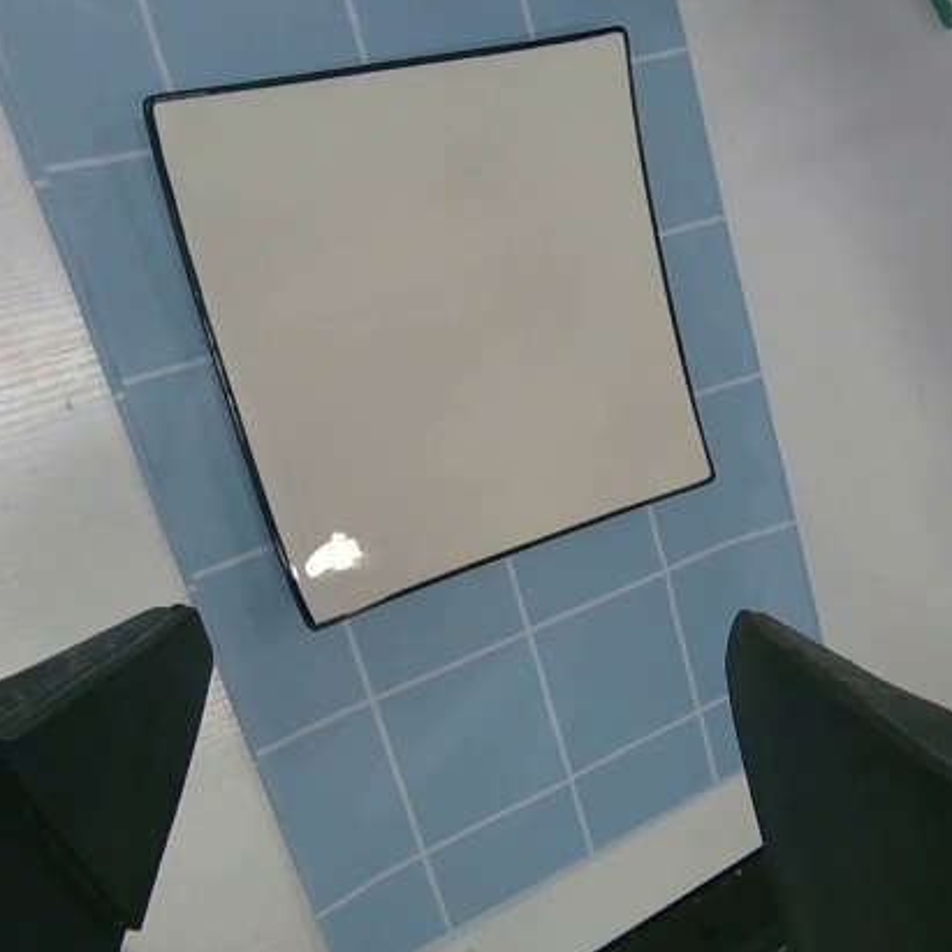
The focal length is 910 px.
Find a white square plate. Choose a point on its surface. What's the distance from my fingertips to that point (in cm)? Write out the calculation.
Where the fingertips would meet: at (464, 621), depth ≈ 15.0 cm
White square plate: at (422, 253), depth ≈ 38.9 cm
Forward = object depth - fingertip depth = 38.9 - 15.0 = 23.9 cm
Right of the fingertips ≈ -2.5 cm
Down from the fingertips ≈ -13.2 cm
Distance = sqrt(forward^2 + right^2 + down^2) = sqrt(23.9^2 + (-2.5)^2 + (-13.2)^2) = 27.4 cm
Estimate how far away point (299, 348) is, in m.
0.370
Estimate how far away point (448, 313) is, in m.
0.396
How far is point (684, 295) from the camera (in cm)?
45.6
